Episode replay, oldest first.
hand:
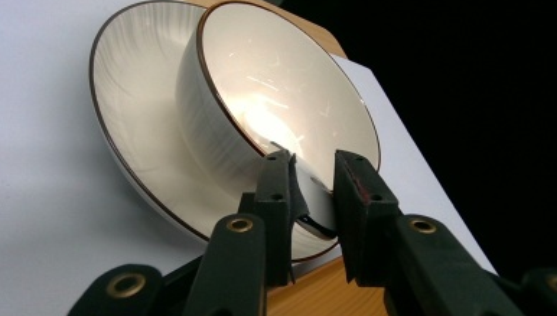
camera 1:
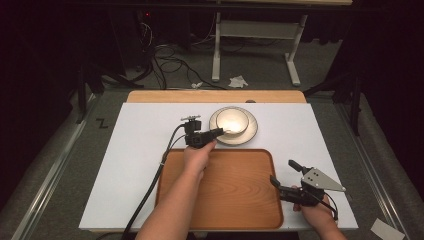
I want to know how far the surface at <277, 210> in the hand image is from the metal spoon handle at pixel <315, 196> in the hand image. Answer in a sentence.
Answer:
The surface at <277, 210> in the hand image and the metal spoon handle at pixel <315, 196> in the hand image are 2.3 centimeters apart.
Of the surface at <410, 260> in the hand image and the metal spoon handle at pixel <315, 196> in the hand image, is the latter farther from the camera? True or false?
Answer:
True.
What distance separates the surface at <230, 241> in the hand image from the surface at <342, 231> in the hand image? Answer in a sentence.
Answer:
The 3D distance between the surface at <230, 241> in the hand image and the surface at <342, 231> in the hand image comes to 3.8 centimeters.
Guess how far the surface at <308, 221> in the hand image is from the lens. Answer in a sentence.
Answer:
The camera is separated from the surface at <308, 221> in the hand image by 8.6 centimeters.
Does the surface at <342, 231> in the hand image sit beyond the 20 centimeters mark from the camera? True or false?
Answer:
False.
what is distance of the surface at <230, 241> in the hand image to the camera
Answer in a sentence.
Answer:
Along the camera's viewing axis, the surface at <230, 241> in the hand image is 6.1 centimeters out.
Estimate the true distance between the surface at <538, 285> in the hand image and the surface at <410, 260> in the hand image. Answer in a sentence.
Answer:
Between the surface at <538, 285> in the hand image and the surface at <410, 260> in the hand image, the distance is 2.2 centimeters.
